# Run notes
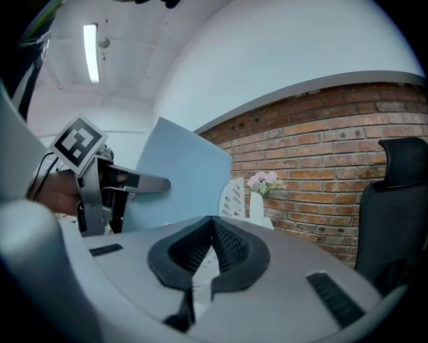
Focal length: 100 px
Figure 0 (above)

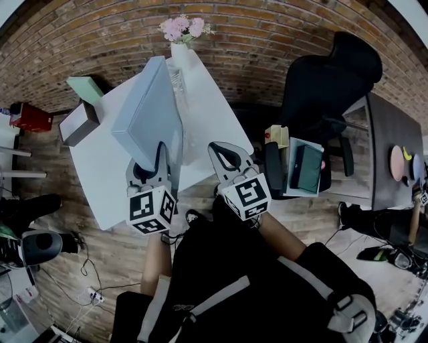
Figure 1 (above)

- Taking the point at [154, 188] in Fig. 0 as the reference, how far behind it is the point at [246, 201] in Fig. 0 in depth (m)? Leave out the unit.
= 0.51
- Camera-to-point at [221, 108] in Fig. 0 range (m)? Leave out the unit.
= 0.60
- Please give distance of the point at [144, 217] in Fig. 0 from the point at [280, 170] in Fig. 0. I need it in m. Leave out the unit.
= 0.60
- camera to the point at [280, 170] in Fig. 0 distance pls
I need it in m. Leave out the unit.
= 0.50
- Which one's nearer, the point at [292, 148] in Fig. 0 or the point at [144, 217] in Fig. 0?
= point at [144, 217] in Fig. 0
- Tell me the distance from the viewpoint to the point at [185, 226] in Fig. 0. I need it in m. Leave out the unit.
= 0.07
